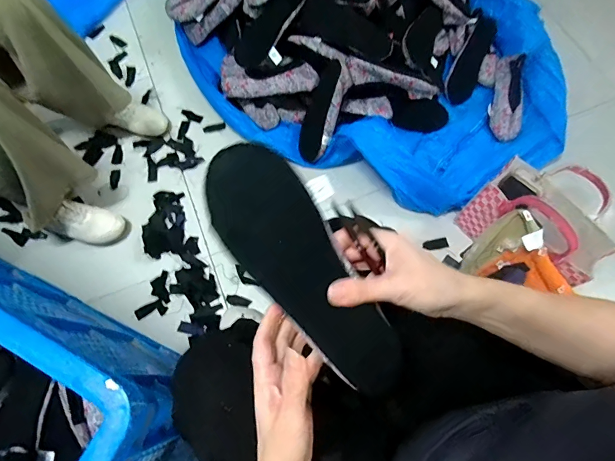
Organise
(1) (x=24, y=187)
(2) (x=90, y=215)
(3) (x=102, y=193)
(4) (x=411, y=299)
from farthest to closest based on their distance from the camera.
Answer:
(3) (x=102, y=193) > (2) (x=90, y=215) > (1) (x=24, y=187) > (4) (x=411, y=299)

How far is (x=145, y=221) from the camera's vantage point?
3.155ft

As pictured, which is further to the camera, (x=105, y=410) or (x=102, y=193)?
(x=102, y=193)

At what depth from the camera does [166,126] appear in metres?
1.078

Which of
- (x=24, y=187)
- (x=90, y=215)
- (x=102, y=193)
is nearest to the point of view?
(x=24, y=187)

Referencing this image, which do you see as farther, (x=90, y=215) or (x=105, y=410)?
(x=90, y=215)

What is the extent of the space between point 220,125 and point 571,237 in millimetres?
875

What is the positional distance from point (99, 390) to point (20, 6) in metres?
0.728

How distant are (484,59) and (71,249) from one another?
126.0 cm

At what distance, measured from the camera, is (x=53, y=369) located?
0.336 m

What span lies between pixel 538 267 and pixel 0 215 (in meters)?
1.216

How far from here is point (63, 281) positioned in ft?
2.978

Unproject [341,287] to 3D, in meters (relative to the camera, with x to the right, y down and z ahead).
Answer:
(0.028, 0.048, 0.322)

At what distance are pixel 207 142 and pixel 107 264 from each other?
40.9cm

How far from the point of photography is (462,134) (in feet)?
3.440

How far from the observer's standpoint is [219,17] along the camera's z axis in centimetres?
110.5

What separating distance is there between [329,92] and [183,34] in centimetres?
55.6

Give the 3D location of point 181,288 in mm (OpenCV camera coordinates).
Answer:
(-297, 136, 900)

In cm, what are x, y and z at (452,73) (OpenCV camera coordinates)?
(42.4, -45.9, 112.2)

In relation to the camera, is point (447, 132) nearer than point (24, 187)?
No

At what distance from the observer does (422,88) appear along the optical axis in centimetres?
96.4

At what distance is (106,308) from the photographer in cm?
89.8

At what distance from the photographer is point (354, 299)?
0.323 meters
